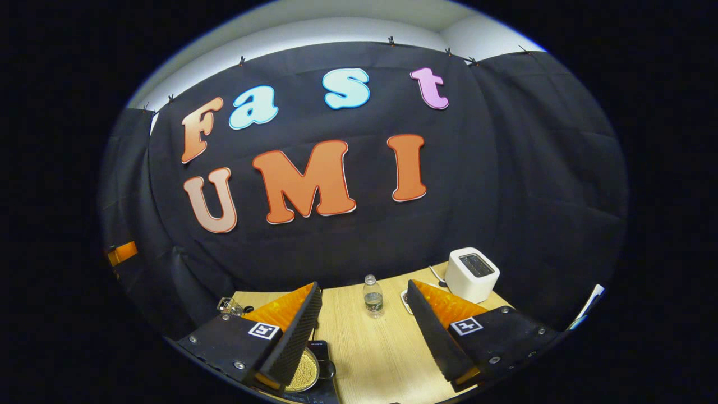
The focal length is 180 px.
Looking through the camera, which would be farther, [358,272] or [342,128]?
[358,272]

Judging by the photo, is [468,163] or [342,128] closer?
[342,128]

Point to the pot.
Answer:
[306,370]

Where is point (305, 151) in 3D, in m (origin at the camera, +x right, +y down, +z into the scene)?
(-0.188, -0.220, 0.593)

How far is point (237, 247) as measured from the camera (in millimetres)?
670

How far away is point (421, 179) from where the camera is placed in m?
0.694

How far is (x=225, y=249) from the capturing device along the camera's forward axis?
671mm

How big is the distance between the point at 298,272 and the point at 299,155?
56.4cm

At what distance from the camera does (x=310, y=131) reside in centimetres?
57.8

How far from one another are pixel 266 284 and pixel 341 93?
1037mm

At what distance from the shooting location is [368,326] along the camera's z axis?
48.0 centimetres

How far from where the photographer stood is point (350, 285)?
0.780 m

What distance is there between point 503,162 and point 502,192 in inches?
6.67

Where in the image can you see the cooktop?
[321, 348]

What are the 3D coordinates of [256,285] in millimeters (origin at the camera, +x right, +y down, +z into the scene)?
(-540, 473, 756)

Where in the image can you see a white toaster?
[473,274]

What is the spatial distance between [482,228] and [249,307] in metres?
1.227

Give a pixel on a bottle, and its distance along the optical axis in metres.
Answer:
(373, 295), 0.475 metres

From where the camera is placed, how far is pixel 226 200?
0.598m

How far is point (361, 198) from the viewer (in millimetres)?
673

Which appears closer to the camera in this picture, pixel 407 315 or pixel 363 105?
pixel 407 315
